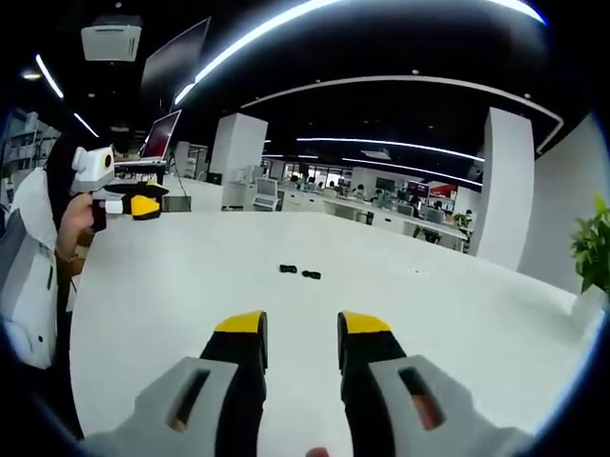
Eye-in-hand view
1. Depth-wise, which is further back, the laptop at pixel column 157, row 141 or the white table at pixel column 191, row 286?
The laptop.
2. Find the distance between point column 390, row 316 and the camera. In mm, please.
268 millimeters.
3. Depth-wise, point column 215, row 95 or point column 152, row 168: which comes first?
Point column 152, row 168.
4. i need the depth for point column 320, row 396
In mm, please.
124 millimeters.
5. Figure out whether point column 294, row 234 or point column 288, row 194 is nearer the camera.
Point column 294, row 234.
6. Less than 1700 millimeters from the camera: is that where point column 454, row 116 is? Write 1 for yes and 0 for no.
0
